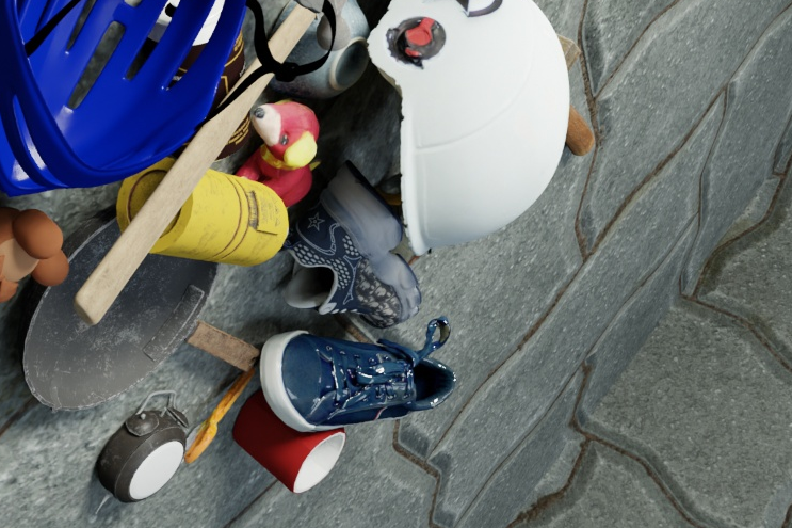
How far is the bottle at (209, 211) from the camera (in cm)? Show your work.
Edge pixels: (118, 193), (285, 239)
Physical span across the line of sight ≈ 13.5 cm
Apparent span = √((285 − 118)² + (239 − 193)²) = 173 px
Focal length ≈ 980 px
Distance from the camera = focal length × physical span ÷ apparent span = 980 × 13.5 ÷ 173 = 76.5 cm
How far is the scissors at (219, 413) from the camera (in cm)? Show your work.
Edge pixels: (245, 371), (187, 463)
Physical span across the line of sight ≈ 11.4 cm
Apparent span = √((245 − 187)² + (463 − 371)²) = 109 px
Distance from the camera = focal length × physical span ÷ apparent span = 980 × 11.4 ÷ 109 = 102.5 cm
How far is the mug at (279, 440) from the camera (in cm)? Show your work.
Edge pixels: (235, 421), (333, 467)
Physical span across the line of sight ≈ 12.5 cm
Apparent span = √((333 − 235)² + (467 − 421)²) = 108 px
Distance from the camera = focal length × physical span ÷ apparent span = 980 × 12.5 ÷ 108 = 113.4 cm
